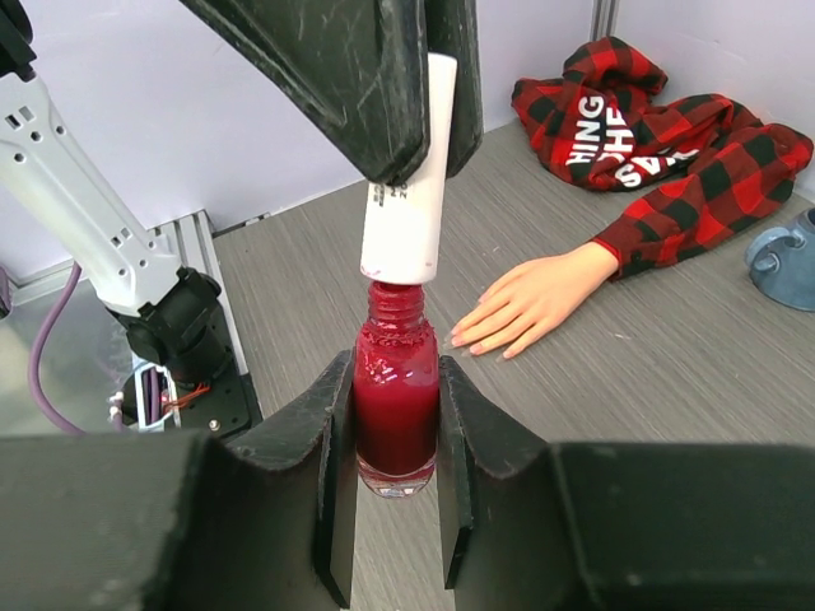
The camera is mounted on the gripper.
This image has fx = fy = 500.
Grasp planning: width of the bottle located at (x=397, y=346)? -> I'd put it at 1.9 centimeters.
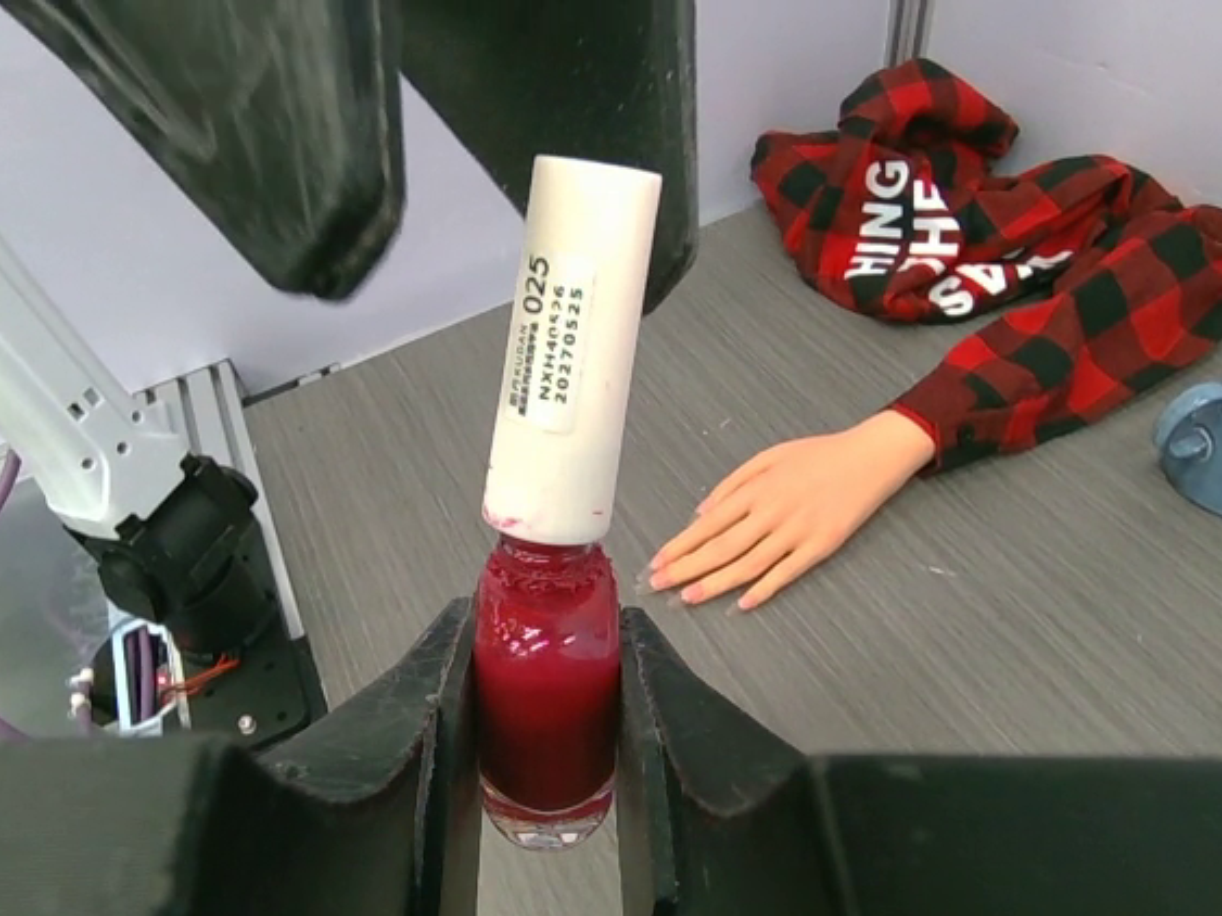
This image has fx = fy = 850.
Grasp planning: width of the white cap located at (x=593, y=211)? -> I'd put it at 1.5 centimeters.
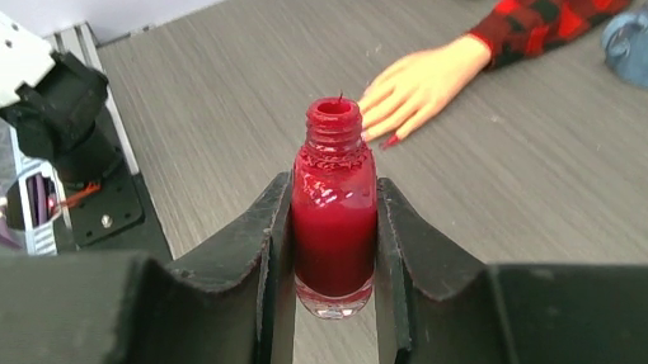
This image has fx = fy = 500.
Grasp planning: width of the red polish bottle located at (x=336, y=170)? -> I'd put it at 1.9 centimeters.
